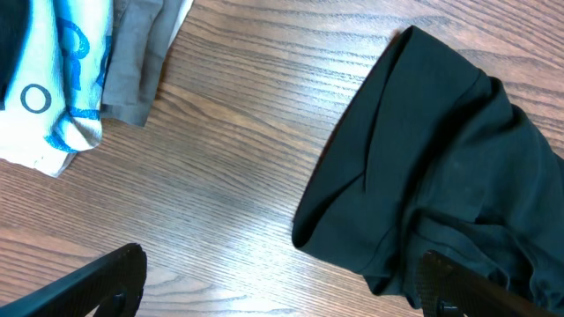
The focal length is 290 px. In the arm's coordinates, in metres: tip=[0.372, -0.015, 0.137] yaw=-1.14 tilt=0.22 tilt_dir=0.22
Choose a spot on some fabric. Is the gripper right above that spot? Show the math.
Fabric: pixel (439, 174)
Spot straight below the gripper: (274, 157)
Offset right in the image ≈ 0.133 m
Offset up in the image ≈ -0.009 m
Image right, in the arm's axes = (cos(yaw), sin(yaw)) = (cos(-1.14), sin(-1.14)) = (0.418, -0.909)
Image up, in the arm's axes = (-sin(yaw), cos(yaw)) = (0.909, 0.418)
Move = offset right × image right + offset up × image up = 0.133 × (0.418, -0.909) + (-0.009) × (0.909, 0.418) = (0.047, -0.125) m
Goal = tip + move = (0.372, -0.015) + (0.047, -0.125) = (0.419, -0.140) m
Length of the move = √(0.047² + (-0.125)²) = 0.134 m
Lined up (within 0.02 m)? 0.134 ≥ 0.02, so no
